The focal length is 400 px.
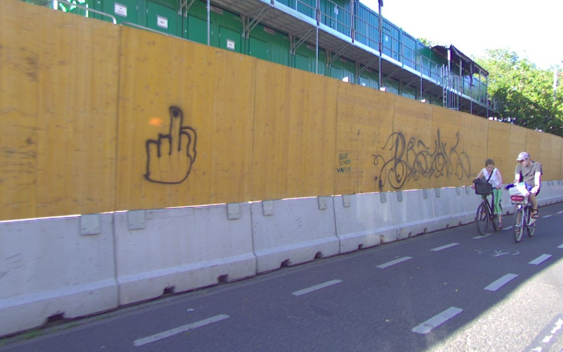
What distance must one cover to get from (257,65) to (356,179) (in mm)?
3097

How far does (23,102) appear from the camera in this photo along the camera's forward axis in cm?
362

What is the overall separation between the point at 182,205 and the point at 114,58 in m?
1.85

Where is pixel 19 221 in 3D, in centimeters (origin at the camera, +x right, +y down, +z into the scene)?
(-251, 42, 364)

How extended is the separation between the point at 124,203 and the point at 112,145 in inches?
25.7

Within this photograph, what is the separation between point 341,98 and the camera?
7170 mm

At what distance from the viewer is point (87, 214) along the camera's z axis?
4112 millimetres

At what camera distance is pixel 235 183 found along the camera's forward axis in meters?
5.53

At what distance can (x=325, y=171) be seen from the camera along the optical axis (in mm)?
7020

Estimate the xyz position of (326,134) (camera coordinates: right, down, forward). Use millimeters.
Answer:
(772, -706, 6961)

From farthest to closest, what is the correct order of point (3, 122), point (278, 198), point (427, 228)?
point (427, 228), point (278, 198), point (3, 122)

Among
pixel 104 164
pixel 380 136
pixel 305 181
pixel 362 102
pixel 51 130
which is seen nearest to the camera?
pixel 51 130

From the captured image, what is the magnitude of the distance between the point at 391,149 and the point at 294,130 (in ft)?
9.87

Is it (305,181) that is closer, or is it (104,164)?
(104,164)

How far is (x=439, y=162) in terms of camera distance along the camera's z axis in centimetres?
1041

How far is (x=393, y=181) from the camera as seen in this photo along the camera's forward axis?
8.67 meters

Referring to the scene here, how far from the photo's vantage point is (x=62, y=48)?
3.83 meters

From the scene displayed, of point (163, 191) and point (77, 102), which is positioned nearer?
point (77, 102)

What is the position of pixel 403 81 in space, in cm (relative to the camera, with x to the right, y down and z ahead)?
(652, -493, 2182)

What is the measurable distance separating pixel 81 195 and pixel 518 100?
1631 inches

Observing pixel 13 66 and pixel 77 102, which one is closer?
pixel 13 66

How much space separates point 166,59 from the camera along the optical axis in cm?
461

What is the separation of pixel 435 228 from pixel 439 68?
631 inches
